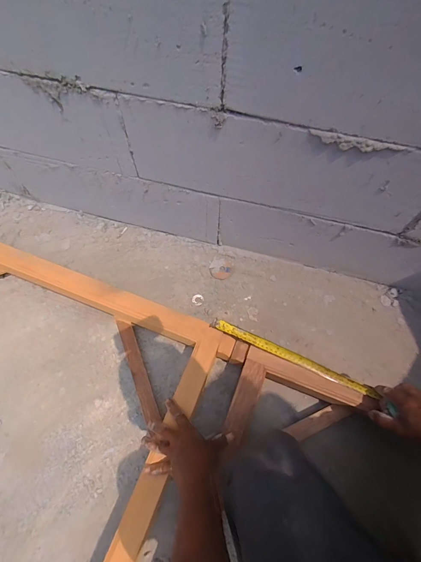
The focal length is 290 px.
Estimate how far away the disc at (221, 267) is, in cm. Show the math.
Endpoints: (208, 268), (233, 268)
True size ≈ 7.0 cm
Size in the image = 233 - 208 = 25 px
Distance from the camera = focal length * true size / size in the image = 290 * 7.0 / 25 = 81.2 cm
